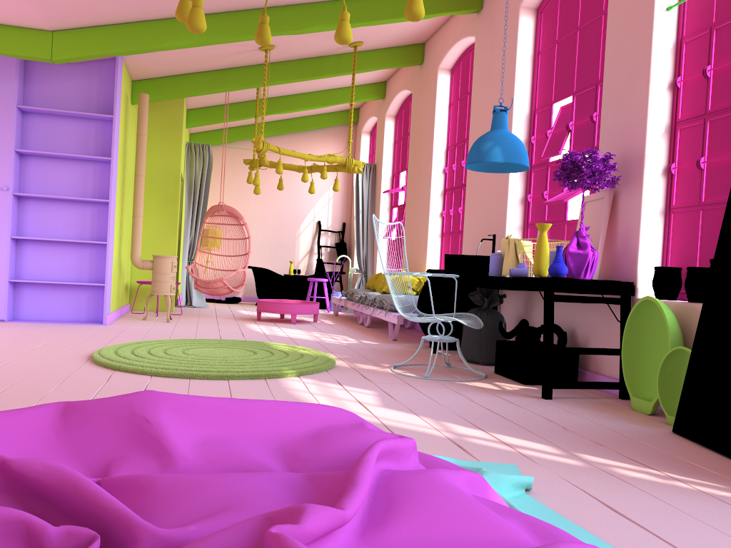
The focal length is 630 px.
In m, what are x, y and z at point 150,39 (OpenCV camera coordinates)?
(-2.16, -2.43, 6.37)

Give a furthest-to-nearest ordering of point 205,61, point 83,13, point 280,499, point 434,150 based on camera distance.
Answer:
point 434,150 > point 205,61 > point 83,13 > point 280,499

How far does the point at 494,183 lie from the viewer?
6.70 m

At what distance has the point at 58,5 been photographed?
5.62 m

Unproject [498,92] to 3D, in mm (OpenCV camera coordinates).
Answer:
(1411, -2004, 6712)

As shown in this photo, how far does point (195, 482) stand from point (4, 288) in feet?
22.2

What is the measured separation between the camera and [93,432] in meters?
1.30

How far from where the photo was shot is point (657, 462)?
9.35 ft

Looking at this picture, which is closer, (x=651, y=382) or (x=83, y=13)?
(x=651, y=382)

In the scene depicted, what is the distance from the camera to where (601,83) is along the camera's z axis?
208 inches

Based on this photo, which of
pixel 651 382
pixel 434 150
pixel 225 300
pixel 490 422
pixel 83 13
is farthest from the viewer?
pixel 225 300

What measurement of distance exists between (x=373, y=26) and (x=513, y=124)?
2668 mm

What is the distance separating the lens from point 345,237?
524 inches

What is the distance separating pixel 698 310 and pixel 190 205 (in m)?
8.55

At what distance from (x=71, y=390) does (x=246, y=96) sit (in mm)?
7546

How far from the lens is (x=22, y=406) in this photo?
3.21m

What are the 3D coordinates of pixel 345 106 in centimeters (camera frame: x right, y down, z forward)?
(-39, -350, 1268)

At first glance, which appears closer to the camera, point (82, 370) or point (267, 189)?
point (82, 370)

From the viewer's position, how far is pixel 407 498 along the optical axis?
1.12m

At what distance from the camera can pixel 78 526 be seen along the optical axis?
0.88 meters

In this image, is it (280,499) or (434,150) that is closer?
(280,499)

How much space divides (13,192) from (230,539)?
722 cm

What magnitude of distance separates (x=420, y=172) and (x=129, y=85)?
4.03 m
